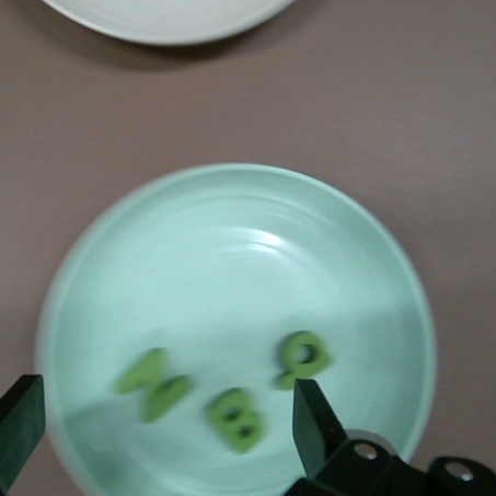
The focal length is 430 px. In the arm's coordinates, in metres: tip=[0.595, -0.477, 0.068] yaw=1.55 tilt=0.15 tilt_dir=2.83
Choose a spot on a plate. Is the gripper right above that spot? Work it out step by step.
Plate: pixel (222, 261)
Spot straight below the gripper: (172, 362)
Gap right in the image: about 0.028 m
Gap up in the image: about 0.053 m
Image right, in the arm's axes = (cos(yaw), sin(yaw)) = (cos(1.55), sin(1.55)) = (0.021, 1.000)
Image up, in the arm's axes = (-sin(yaw), cos(yaw)) = (-1.000, 0.021)
Move = gap right * image right + gap up * image up = 0.028 * (0.021, 1.000) + 0.053 * (-1.000, 0.021) = (-0.052, 0.029) m
New position = tip + move = (0.595, -0.477) + (-0.052, 0.029) = (0.543, -0.448) m
Length of the move = sqrt((-0.052)^2 + 0.029^2) = 0.060 m
Lined up (within 0.02 m)? 0.060 >= 0.02, so no
